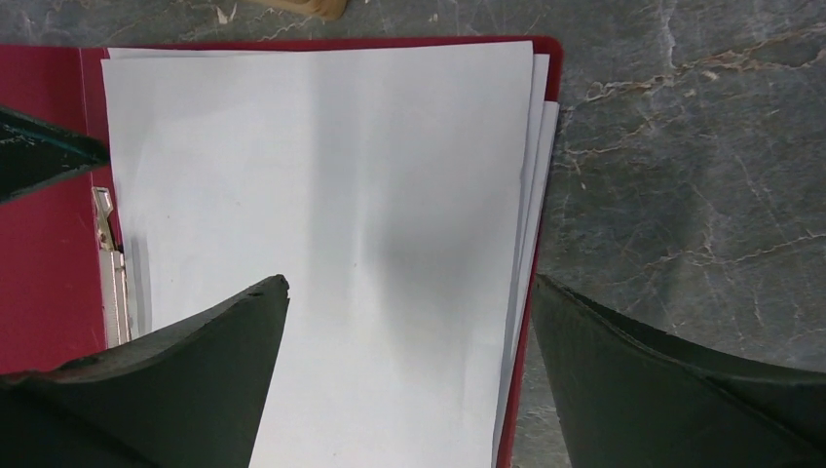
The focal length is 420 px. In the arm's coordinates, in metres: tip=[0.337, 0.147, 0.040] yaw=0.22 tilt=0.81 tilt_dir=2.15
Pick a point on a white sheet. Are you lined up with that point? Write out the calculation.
White sheet: at (396, 239)
Going straight down, the gripper lands at: (434, 266)
Offset right in the image ≈ -0.016 m
Offset up in the image ≈ 0.011 m
Image right, in the arm's axes = (cos(yaw), sin(yaw)) = (cos(0.22), sin(0.22)) = (0.976, 0.218)
Image up, in the arm's axes = (-sin(yaw), cos(yaw)) = (-0.218, 0.976)
Move = offset right × image right + offset up × image up = -0.016 × (0.976, 0.218) + 0.011 × (-0.218, 0.976) = (-0.018, 0.007) m
Goal = tip + move = (0.337, 0.147) + (-0.018, 0.007) = (0.319, 0.154) m
Distance to move = √((-0.018)² + 0.007²) = 0.019 m
Lined up (within 0.02 m)? 0.019 < 0.02, so yes
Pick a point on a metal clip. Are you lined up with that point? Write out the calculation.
Metal clip: at (113, 265)
Going straight down, the gripper lands at: (434, 266)
Offset right in the image ≈ -0.188 m
Offset up in the image ≈ -0.011 m
Image right, in the arm's axes = (cos(yaw), sin(yaw)) = (cos(0.22), sin(0.22)) = (0.976, 0.218)
Image up, in the arm's axes = (-sin(yaw), cos(yaw)) = (-0.218, 0.976)
Move = offset right × image right + offset up × image up = -0.188 × (0.976, 0.218) + (-0.011) × (-0.218, 0.976) = (-0.181, -0.052) m
Goal = tip + move = (0.337, 0.147) + (-0.181, -0.052) = (0.156, 0.095) m
Distance to move = √((-0.181)² + (-0.052)²) = 0.188 m
Lined up (within 0.02 m)? 0.188 ≥ 0.02, so no
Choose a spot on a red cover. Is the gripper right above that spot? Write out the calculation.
Red cover: at (53, 333)
Going straight down, the gripper lands at: (434, 266)
Offset right in the image ≈ -0.275 m
Offset up in the image ≈ -0.068 m
Image right, in the arm's axes = (cos(yaw), sin(yaw)) = (cos(0.22), sin(0.22)) = (0.976, 0.218)
Image up, in the arm's axes = (-sin(yaw), cos(yaw)) = (-0.218, 0.976)
Move = offset right × image right + offset up × image up = -0.275 × (0.976, 0.218) + (-0.068) × (-0.218, 0.976) = (-0.254, -0.126) m
Goal = tip + move = (0.337, 0.147) + (-0.254, -0.126) = (0.083, 0.021) m
Distance to move = √((-0.254)² + (-0.126)²) = 0.284 m
Lined up (within 0.02 m)? 0.284 ≥ 0.02, so no
